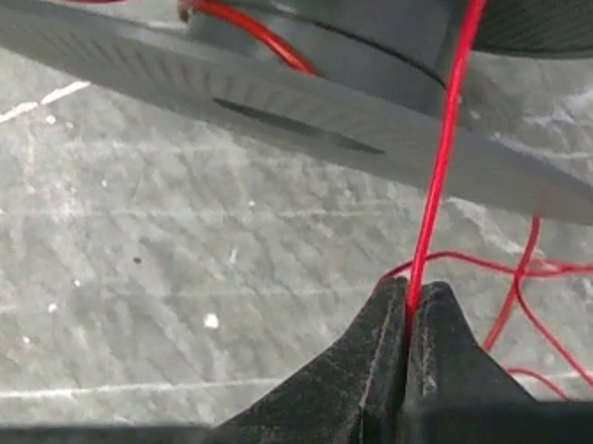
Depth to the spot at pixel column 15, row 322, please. The estimated depth of the spot at pixel column 15, row 322 from the camera is 362mm.
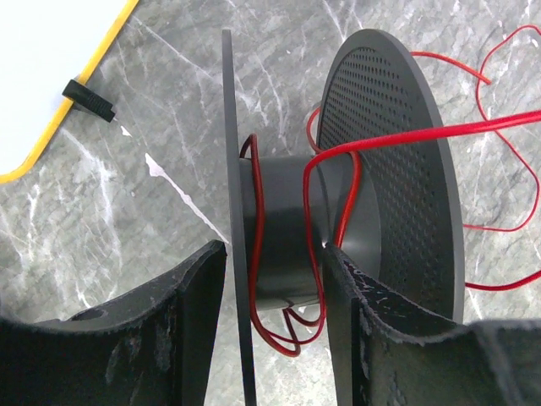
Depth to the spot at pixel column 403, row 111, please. The estimated depth of the spot at pixel column 403, row 111 from the camera is 132mm.
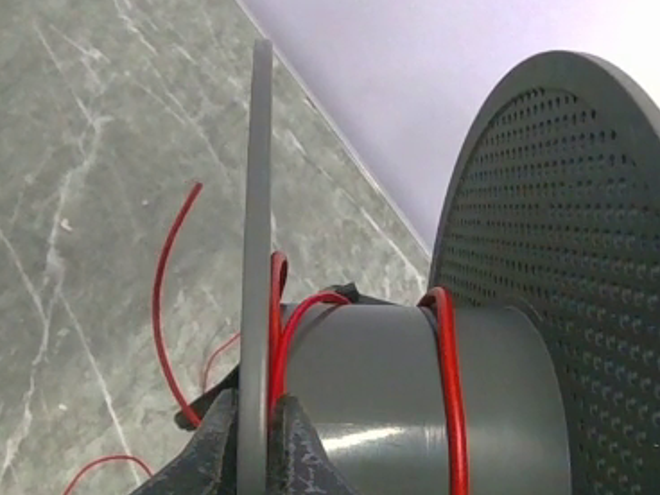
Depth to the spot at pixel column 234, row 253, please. The estimated depth of the spot at pixel column 234, row 253 from the camera is 672mm.
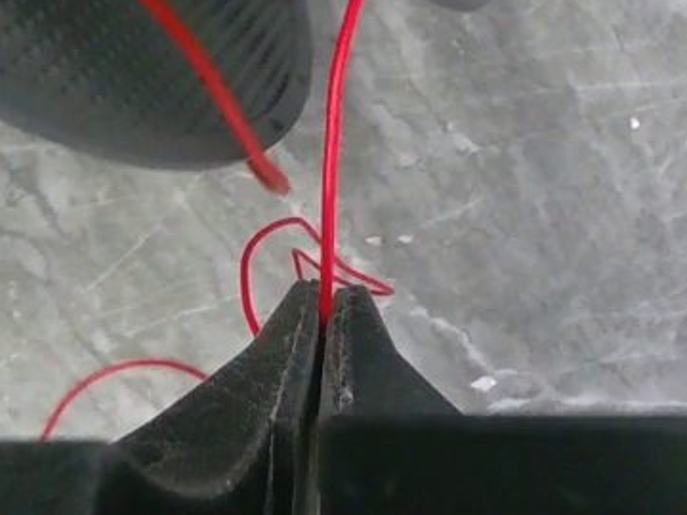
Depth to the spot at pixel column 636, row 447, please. The estimated depth of the spot at pixel column 636, row 447 from the camera is 33mm.
